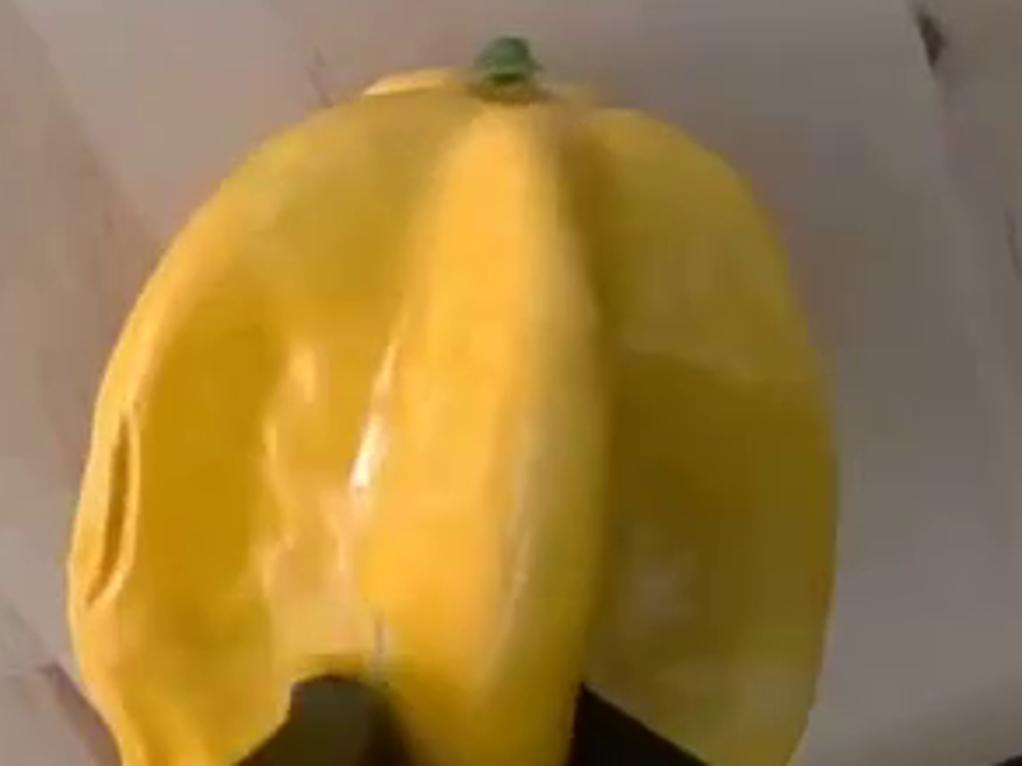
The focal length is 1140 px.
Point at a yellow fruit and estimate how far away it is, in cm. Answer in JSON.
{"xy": [456, 487], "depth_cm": 8.6}
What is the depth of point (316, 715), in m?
0.10
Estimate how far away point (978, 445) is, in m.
0.16
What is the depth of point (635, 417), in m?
0.10
